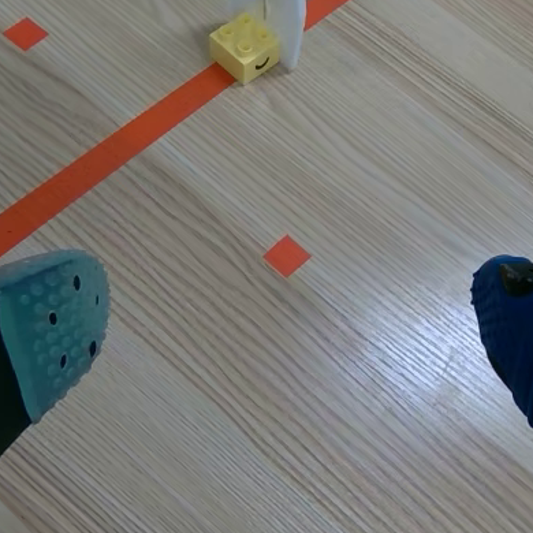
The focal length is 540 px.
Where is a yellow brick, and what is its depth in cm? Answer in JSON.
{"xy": [245, 45], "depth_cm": 33.4}
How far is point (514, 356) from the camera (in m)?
0.107
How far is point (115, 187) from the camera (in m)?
0.301
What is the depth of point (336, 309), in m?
0.298
